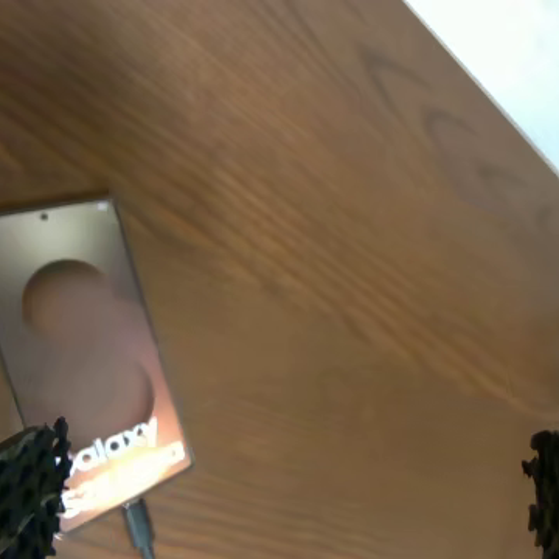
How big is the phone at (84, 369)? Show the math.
Actual span ≈ 16.1 cm
Edge pixels: (34, 208), (125, 502)
Span in pixels = √((125 − 34)² + (502 − 208)²) = 308 px
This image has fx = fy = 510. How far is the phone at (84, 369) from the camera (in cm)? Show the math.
Depth = focal length × actual span / span in pixels = 510 × 16.1 / 308 = 26.7 cm
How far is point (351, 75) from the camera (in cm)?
44.8
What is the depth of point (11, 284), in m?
0.25
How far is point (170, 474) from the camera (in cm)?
28.5
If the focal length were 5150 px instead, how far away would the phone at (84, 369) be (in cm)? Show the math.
Depth = focal length × actual span / span in pixels = 5150 × 16.1 / 308 = 269.2 cm
